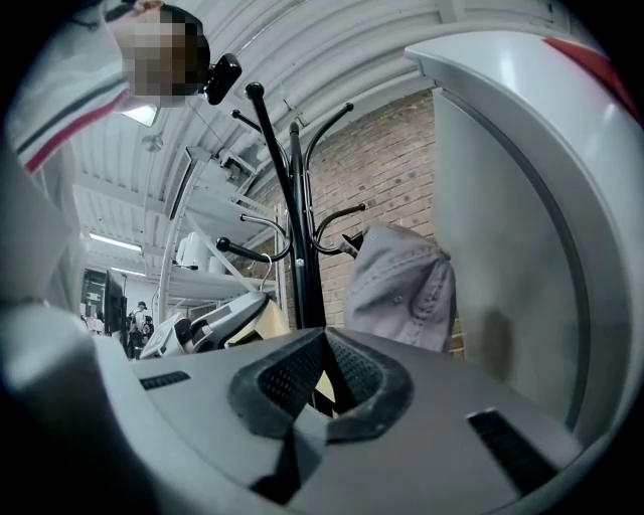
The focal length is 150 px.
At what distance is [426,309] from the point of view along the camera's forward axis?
0.399 ft

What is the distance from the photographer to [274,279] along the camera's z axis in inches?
41.59

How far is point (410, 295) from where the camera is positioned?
0.419 feet

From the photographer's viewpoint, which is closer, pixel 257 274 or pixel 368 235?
pixel 368 235

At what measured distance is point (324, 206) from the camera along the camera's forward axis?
936 mm

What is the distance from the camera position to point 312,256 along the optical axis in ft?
0.866

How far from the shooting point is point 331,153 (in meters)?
1.017

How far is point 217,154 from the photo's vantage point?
1.312 meters

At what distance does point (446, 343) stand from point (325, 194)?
3.209 ft

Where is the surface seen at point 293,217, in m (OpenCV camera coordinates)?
(-0.054, -0.065, 0.253)

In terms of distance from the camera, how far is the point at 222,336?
0.128 m

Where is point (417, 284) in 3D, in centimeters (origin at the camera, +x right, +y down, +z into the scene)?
(8.4, 2.6, 12.5)

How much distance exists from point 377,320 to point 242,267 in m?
1.508

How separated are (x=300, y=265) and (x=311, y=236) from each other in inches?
2.12

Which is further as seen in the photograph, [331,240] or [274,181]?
[274,181]

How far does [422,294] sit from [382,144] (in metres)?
1.014

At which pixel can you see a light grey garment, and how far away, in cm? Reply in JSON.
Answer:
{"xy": [403, 286], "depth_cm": 12.7}

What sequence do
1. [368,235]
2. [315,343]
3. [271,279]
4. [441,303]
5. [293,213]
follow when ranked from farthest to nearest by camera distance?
[271,279], [293,213], [368,235], [441,303], [315,343]
